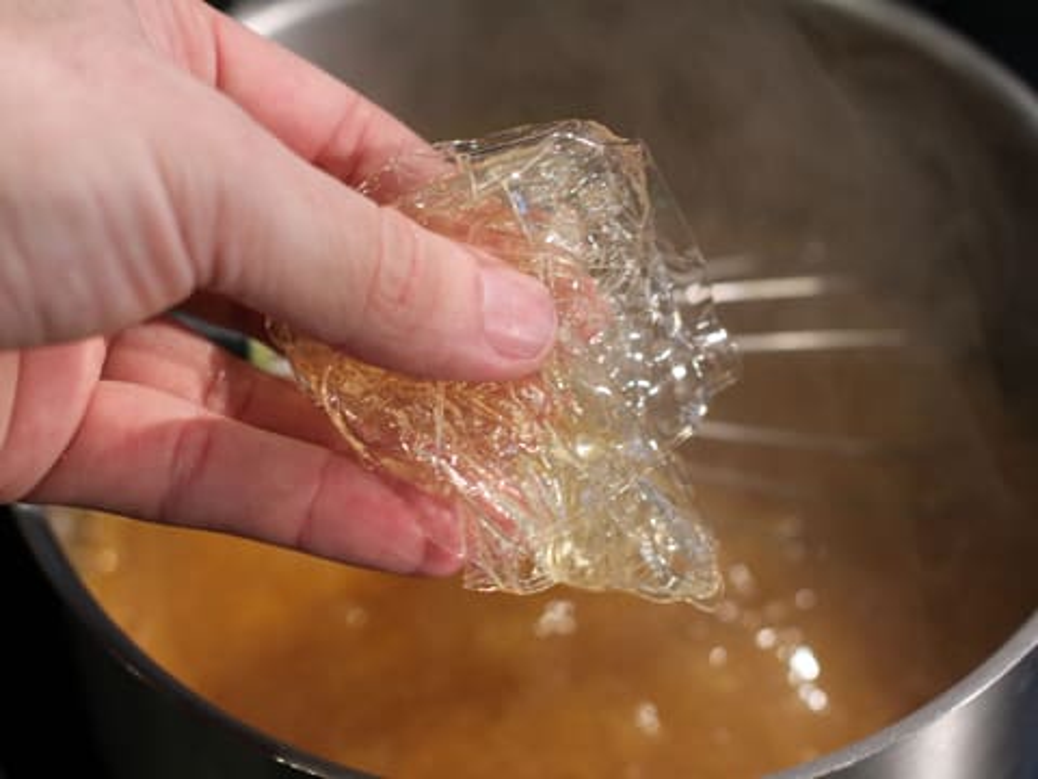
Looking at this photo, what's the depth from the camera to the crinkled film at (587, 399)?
38.3 centimeters
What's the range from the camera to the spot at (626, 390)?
39.0 centimeters
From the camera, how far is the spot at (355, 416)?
37.9 centimeters
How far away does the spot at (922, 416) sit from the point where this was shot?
52.0 centimeters
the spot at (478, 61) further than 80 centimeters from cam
No
